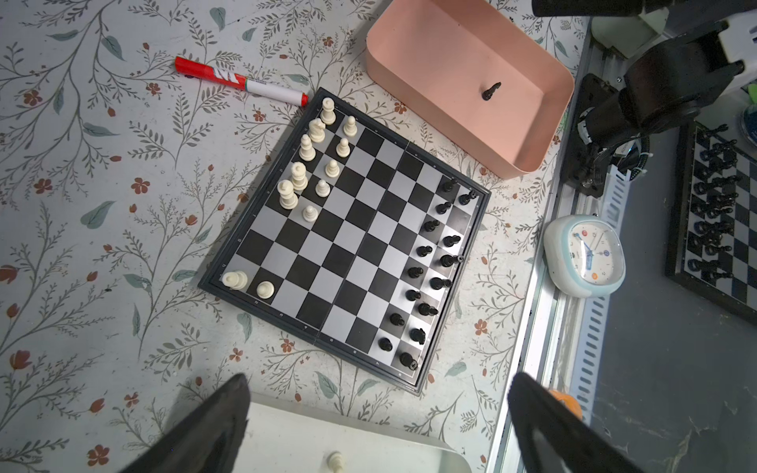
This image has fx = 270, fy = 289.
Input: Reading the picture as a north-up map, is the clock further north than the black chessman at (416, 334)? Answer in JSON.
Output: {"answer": "yes"}
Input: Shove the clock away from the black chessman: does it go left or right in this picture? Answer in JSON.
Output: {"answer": "right"}
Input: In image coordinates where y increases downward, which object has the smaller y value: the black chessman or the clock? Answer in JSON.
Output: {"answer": "the clock"}
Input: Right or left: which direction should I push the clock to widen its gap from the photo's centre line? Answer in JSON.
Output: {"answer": "right"}
